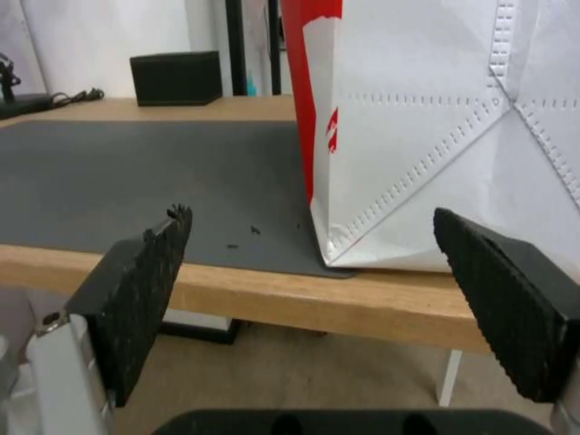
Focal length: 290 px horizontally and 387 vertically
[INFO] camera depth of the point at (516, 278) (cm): 8.2
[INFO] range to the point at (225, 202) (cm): 34.6
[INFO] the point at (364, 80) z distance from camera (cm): 20.4
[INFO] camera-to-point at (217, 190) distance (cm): 37.1
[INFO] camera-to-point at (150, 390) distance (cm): 112.0
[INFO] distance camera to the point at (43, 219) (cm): 33.5
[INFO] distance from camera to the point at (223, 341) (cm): 126.0
